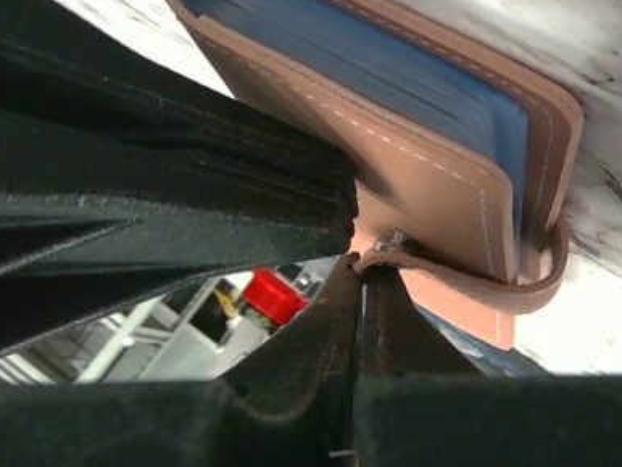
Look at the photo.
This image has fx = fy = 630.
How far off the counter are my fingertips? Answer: approx. 2.9 centimeters
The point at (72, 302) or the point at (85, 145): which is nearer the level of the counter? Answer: the point at (85, 145)
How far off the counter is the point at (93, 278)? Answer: approx. 6.4 centimeters
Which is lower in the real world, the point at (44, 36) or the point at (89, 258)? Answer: the point at (44, 36)
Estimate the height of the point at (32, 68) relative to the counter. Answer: approx. 4.1 centimeters
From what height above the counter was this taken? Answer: approx. 4.6 centimeters
